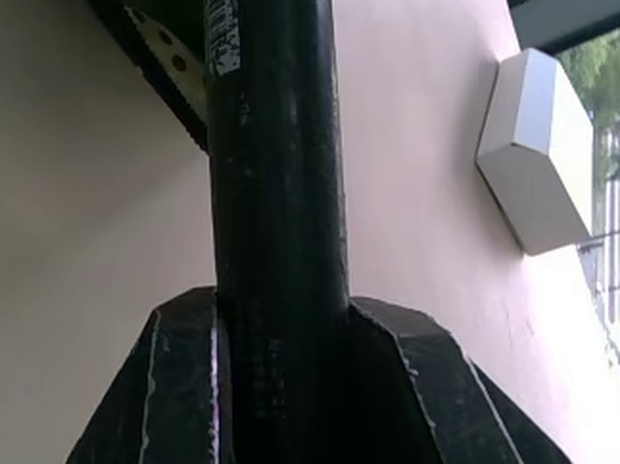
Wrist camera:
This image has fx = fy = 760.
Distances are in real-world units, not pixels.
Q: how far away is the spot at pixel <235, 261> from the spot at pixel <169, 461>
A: about 1.3 in
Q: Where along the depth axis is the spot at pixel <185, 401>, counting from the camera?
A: about 2.7 in
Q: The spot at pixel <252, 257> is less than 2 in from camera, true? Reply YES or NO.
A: NO
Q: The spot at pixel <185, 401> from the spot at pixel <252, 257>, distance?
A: about 1.1 in
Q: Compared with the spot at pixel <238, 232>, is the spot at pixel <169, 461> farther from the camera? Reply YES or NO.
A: NO
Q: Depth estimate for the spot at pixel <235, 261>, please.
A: about 3.6 in
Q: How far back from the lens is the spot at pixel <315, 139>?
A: about 3.8 in
